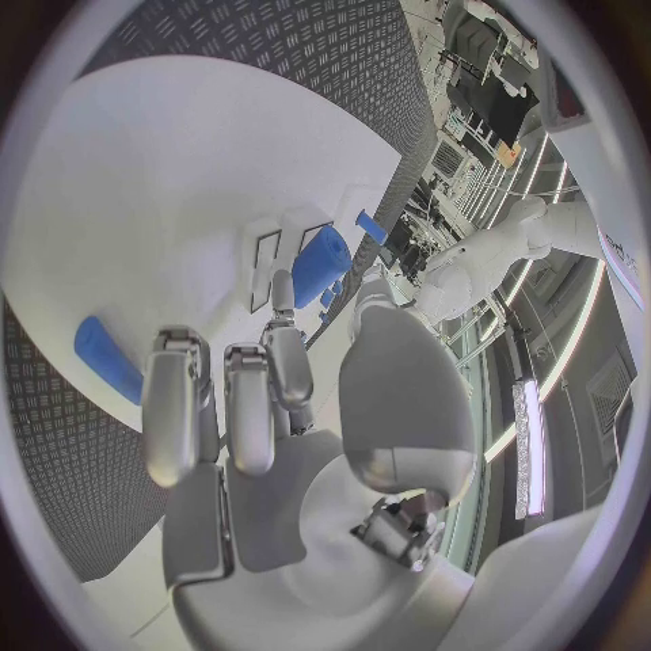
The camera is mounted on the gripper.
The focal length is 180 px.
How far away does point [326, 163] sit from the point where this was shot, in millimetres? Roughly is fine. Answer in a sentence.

Point [326, 163] lies at roughly 114 mm from the camera.

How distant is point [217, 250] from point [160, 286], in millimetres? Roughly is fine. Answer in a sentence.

Point [160, 286] and point [217, 250] sit about 34 mm from each other.

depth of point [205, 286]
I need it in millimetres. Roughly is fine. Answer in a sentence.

By my estimate, point [205, 286] is 91 mm from the camera.

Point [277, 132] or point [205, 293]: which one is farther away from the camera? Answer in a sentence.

Of point [277, 132] and point [205, 293], the camera is farther from point [205, 293].

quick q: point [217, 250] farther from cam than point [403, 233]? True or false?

False.

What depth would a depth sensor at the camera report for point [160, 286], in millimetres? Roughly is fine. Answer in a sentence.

The depth at point [160, 286] is 66 mm.

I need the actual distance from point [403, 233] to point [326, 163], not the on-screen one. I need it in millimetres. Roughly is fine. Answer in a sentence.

From point [403, 233] to point [326, 163] it is 1811 mm.

